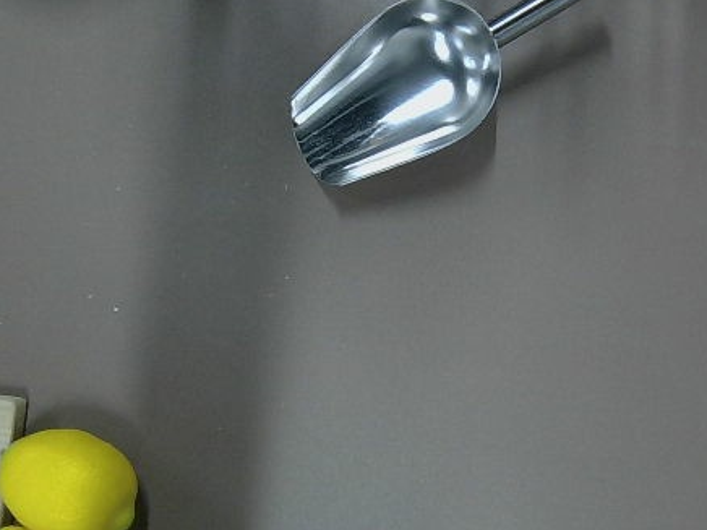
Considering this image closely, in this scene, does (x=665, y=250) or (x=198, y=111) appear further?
(x=198, y=111)

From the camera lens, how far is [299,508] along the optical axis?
19.89 inches

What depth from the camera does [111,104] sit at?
542mm

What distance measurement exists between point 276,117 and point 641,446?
337 millimetres

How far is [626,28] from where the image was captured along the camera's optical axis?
20.33 inches

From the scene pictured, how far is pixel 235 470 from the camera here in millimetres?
511

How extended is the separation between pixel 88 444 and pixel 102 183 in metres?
0.178

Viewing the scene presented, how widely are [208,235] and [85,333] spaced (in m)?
0.107

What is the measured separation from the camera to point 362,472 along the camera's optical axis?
504mm

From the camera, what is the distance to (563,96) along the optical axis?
516 mm

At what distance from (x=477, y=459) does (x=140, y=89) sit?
0.346 meters

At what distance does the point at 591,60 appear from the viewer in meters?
0.517

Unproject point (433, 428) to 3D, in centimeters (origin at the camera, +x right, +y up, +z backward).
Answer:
(5.4, -11.1, -50.2)

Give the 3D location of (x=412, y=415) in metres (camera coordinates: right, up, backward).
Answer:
(0.040, -0.103, -0.505)

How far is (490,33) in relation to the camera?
47.1 centimetres

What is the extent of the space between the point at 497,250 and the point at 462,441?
13.3 centimetres

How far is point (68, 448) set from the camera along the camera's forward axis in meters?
0.475

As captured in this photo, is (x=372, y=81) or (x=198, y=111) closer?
(x=372, y=81)

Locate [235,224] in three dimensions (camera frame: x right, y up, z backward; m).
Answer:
(-0.080, 0.028, -0.527)

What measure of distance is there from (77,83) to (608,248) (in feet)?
1.269
